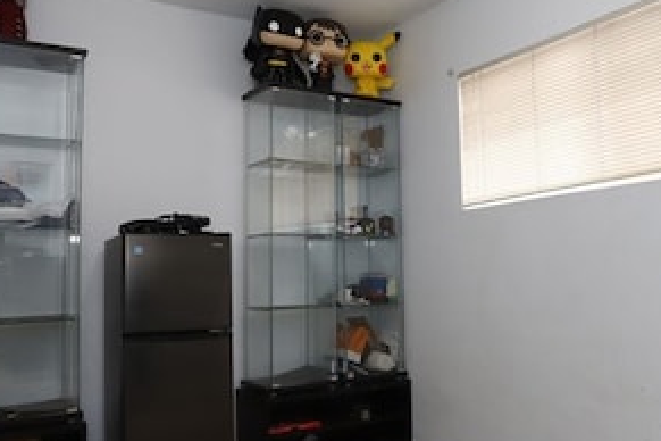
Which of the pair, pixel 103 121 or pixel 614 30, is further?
pixel 103 121

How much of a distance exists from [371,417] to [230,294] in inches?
47.9

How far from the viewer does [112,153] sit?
3.90 meters

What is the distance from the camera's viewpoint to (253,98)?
13.8 ft

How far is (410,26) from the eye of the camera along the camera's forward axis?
432 centimetres

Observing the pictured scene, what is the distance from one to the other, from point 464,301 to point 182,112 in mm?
1953

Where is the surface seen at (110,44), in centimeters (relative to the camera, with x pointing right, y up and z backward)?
(-119, 97, -394)

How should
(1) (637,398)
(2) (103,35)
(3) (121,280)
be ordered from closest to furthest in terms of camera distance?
(1) (637,398), (3) (121,280), (2) (103,35)

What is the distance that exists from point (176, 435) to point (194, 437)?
0.28 feet

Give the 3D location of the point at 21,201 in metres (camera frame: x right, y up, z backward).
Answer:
(-1.45, 0.09, -3.46)

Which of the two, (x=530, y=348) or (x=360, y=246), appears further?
(x=360, y=246)

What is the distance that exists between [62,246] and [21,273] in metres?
0.22

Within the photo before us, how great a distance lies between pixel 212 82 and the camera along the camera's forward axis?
4207mm

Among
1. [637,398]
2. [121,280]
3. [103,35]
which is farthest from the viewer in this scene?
[103,35]

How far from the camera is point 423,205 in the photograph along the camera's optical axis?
4160mm

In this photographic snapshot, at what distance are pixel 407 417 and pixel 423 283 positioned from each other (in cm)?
82

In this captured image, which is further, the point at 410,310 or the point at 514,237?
the point at 410,310

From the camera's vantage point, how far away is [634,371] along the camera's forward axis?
2.82 m

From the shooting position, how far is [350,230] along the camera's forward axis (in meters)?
4.21

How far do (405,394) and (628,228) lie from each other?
185 centimetres

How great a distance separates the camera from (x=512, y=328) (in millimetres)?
3475

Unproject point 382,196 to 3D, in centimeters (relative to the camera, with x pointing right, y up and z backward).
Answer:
(35, 15, -442)

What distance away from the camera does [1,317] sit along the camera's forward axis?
11.1 feet
